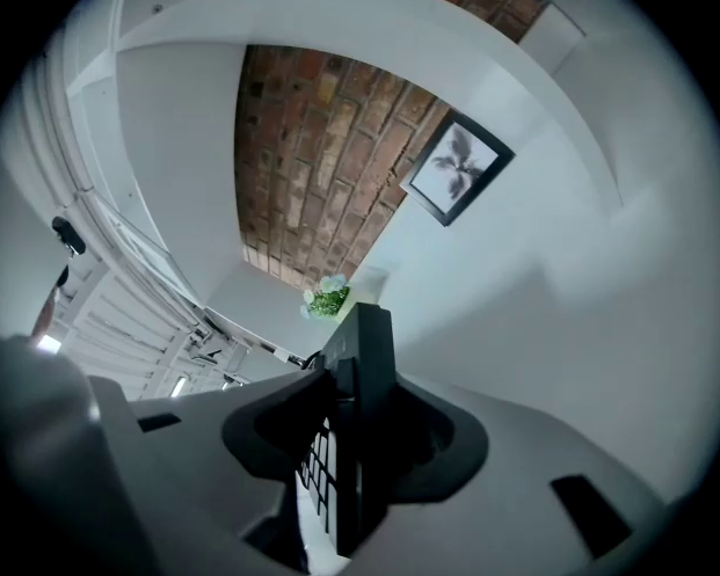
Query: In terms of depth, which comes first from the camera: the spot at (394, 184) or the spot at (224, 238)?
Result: The spot at (394, 184).
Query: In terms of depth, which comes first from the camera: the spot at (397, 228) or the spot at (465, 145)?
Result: The spot at (465, 145).
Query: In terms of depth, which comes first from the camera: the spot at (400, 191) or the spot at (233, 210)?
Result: The spot at (400, 191).
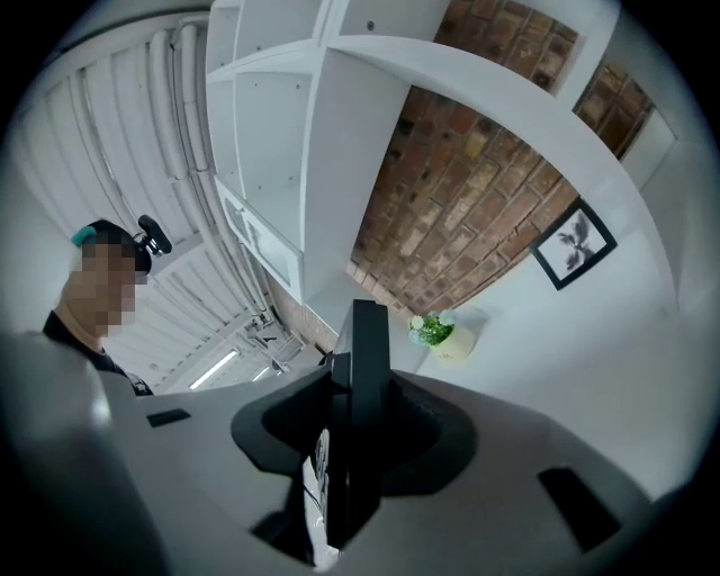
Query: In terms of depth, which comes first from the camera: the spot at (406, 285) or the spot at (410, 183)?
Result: The spot at (410, 183).
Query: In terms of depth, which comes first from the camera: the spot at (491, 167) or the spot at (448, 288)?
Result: The spot at (491, 167).
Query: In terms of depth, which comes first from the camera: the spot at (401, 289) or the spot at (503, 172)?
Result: The spot at (503, 172).
